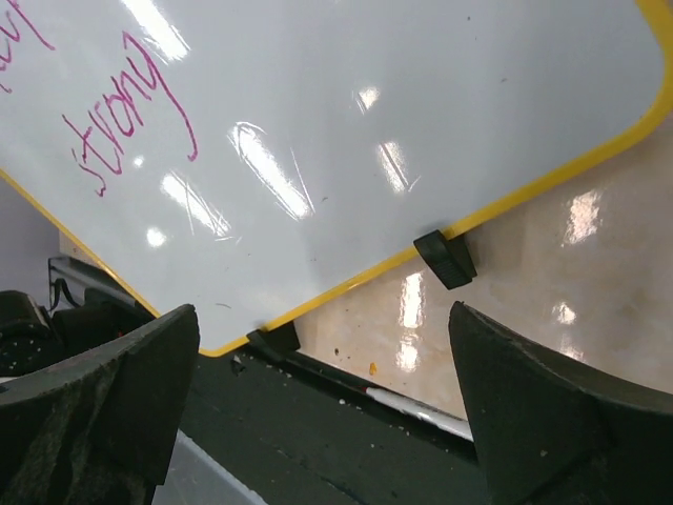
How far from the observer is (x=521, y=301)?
0.200 meters

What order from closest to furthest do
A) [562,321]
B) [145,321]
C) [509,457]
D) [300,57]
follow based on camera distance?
[509,457], [300,57], [562,321], [145,321]

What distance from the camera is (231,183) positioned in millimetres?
224

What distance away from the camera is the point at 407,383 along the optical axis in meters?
0.248

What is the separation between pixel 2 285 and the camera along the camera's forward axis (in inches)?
27.08

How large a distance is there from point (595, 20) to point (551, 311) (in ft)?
0.393

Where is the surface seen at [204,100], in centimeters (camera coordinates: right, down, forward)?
(-6.4, -7.5, 19.9)

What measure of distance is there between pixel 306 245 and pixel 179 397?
122 mm

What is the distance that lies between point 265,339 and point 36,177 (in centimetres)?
20.4

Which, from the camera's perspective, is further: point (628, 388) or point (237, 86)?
point (237, 86)

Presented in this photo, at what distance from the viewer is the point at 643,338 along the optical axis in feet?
0.554

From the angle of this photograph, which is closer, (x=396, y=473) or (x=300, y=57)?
(x=300, y=57)

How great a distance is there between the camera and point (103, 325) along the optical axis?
0.493 m

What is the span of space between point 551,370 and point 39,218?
2.774 feet

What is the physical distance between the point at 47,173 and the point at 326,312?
0.717 feet

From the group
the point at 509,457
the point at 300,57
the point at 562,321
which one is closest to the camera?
the point at 509,457

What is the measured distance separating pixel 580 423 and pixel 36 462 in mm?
95

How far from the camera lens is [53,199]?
0.302 metres

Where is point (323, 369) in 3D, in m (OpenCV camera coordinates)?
(-0.009, 0.082, 0.296)

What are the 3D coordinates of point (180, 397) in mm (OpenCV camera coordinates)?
(-46, 42, 122)

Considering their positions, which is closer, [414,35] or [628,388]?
[628,388]

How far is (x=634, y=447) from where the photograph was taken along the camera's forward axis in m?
0.062

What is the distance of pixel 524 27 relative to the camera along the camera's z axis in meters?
0.134
